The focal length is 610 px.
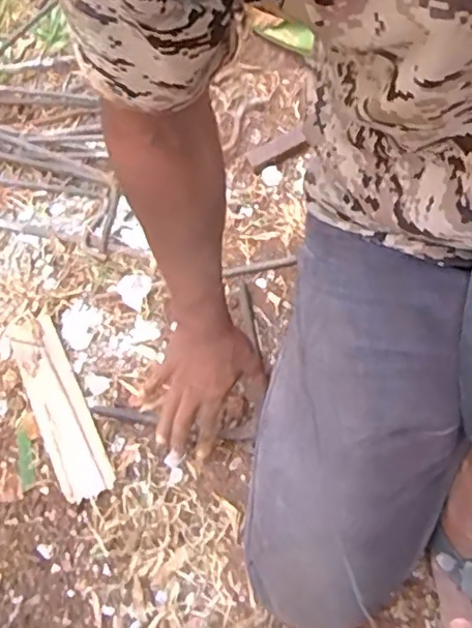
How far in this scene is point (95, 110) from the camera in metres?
0.988

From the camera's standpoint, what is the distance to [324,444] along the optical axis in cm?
48.0

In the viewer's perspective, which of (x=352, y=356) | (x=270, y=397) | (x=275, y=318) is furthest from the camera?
(x=275, y=318)

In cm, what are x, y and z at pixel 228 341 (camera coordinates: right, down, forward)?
(-0.7, 2.6, 58.2)

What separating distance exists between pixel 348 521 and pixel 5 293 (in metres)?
0.582

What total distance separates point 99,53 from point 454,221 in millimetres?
219

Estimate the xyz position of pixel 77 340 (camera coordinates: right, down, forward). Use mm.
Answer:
(-207, 35, 794)

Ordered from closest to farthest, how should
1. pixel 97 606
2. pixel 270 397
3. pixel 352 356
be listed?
pixel 352 356 < pixel 270 397 < pixel 97 606

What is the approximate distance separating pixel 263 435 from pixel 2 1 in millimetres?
1056

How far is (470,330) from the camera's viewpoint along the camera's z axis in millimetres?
398

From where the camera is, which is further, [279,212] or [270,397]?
[279,212]

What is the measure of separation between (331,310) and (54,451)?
0.398 m

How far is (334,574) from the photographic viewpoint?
495mm

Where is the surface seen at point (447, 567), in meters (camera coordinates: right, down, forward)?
(0.187, 0.225, 0.549)

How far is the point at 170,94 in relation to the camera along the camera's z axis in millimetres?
357

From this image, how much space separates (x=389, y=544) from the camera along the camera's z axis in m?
0.507

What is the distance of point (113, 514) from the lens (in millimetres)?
680

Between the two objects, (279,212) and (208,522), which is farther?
(279,212)

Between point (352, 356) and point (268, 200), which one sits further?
point (268, 200)

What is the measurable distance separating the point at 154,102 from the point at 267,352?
1.398 feet

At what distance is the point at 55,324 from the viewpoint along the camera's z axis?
0.810 metres

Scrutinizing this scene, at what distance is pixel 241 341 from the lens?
59.4 centimetres

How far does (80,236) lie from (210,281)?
39.0cm
